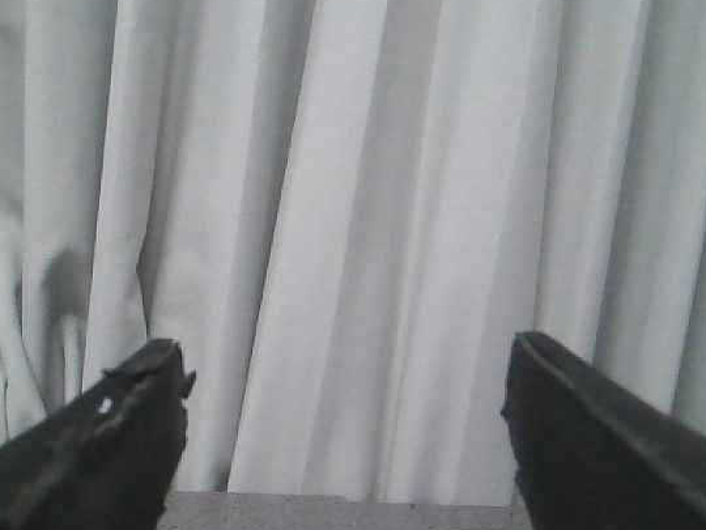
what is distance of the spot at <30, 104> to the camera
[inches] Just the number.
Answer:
24.0
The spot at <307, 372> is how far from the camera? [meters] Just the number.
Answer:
0.697
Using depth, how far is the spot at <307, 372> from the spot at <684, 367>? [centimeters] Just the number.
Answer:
47.2
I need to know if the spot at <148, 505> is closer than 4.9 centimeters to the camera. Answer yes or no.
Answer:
No
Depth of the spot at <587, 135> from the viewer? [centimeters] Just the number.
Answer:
71.9
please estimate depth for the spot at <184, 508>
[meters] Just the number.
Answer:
0.676
